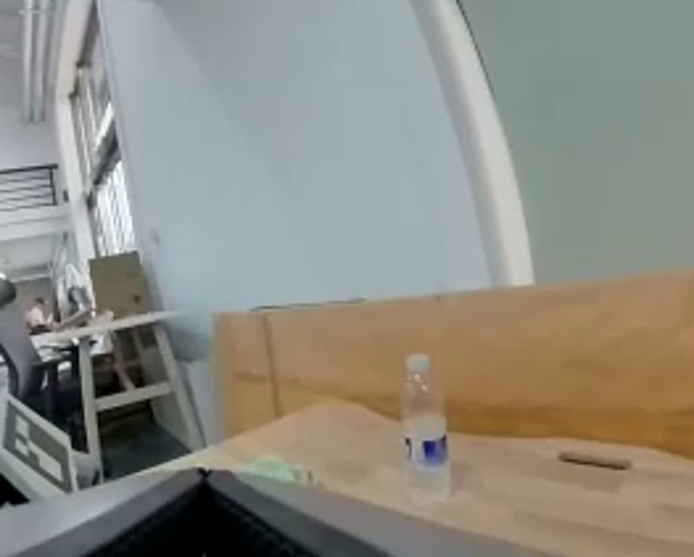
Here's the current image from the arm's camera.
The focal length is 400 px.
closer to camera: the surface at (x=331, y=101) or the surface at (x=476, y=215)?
The surface at (x=476, y=215) is nearer the lens.

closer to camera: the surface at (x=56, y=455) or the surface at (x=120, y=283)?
The surface at (x=56, y=455) is nearer the lens.

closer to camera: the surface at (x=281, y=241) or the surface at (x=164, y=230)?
The surface at (x=281, y=241) is nearer the lens.

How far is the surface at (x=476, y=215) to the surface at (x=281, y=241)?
They're about 70.7cm apart.

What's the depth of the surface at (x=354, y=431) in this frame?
I'd estimate 90.6cm.

